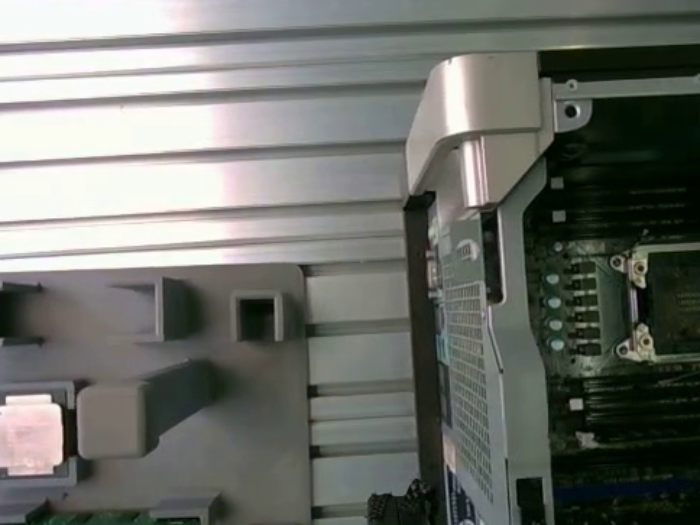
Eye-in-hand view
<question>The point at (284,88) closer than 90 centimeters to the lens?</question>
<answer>yes</answer>
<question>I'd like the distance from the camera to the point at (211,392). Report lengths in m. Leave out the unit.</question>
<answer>0.369</answer>
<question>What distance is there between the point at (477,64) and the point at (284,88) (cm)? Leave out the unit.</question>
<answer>20.1</answer>
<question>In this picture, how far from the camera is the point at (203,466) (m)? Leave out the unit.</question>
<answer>0.364</answer>
